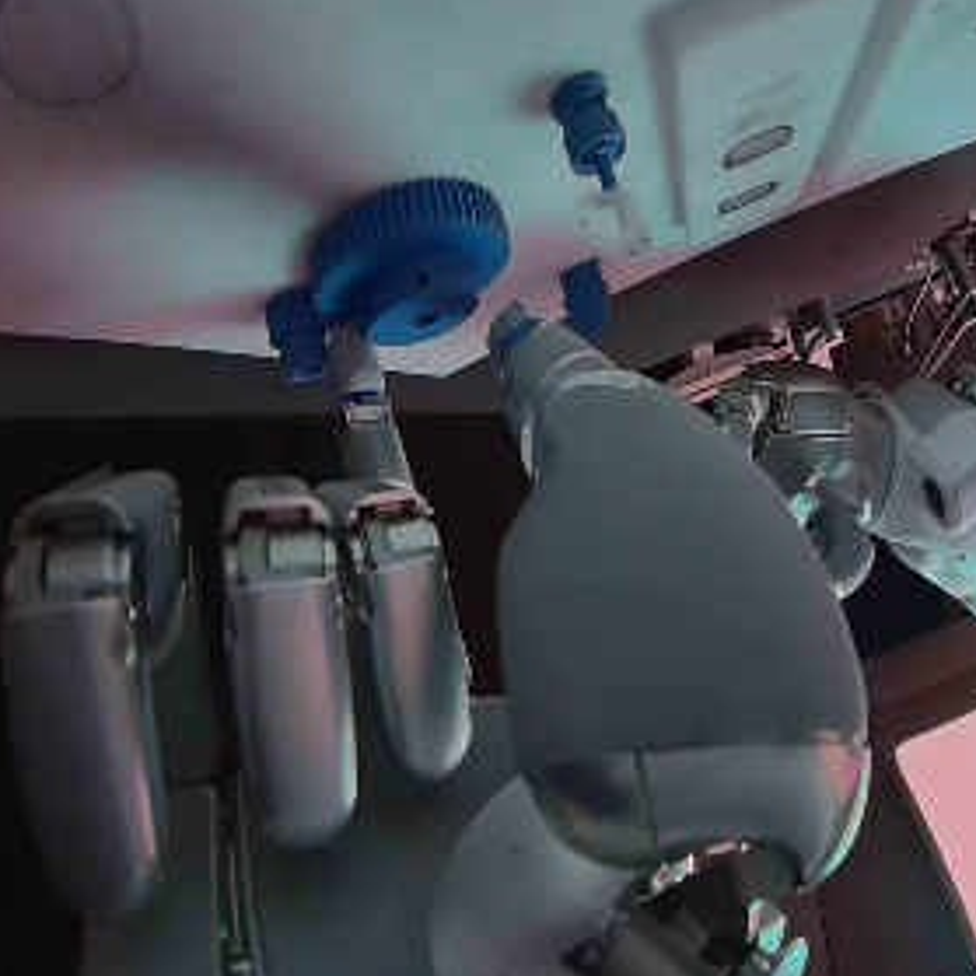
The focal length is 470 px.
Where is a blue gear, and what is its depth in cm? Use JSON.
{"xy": [411, 260], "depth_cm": 12.4}
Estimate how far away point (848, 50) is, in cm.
8.4
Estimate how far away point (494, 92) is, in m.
0.093
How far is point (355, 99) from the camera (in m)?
0.083
